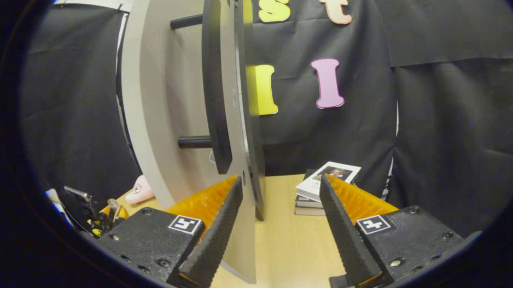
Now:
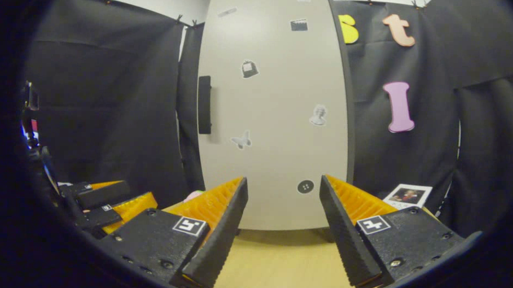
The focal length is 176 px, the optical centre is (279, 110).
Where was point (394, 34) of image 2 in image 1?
[329, 12]
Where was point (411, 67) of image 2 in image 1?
[343, 44]
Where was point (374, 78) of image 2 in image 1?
[302, 55]
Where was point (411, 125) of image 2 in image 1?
[340, 101]
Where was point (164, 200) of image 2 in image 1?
[121, 189]
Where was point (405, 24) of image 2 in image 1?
[344, 3]
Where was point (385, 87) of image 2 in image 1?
[313, 63]
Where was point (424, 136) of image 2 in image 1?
[356, 114]
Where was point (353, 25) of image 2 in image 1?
[285, 4]
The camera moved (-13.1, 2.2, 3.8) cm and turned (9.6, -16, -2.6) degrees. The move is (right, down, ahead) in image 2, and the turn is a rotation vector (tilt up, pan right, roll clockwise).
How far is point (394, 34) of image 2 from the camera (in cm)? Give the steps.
In image 1: (329, 12)
Lens distortion: too large to triangulate
Estimated depth: about 81.8 cm
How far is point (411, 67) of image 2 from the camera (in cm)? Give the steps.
In image 1: (343, 44)
Lens distortion: too large to triangulate
Estimated depth: about 76.6 cm
